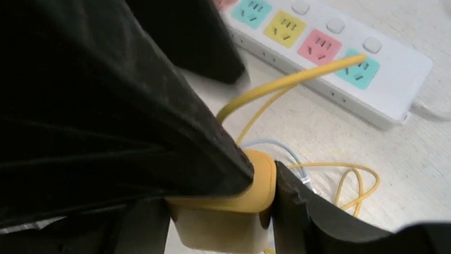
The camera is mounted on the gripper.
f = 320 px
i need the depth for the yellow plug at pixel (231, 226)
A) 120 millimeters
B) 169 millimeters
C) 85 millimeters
A) 120 millimeters
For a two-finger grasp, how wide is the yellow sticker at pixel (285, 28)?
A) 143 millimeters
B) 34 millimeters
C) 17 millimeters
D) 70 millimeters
B) 34 millimeters
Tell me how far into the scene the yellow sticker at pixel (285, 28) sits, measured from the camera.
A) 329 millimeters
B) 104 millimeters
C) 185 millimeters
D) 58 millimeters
A) 329 millimeters
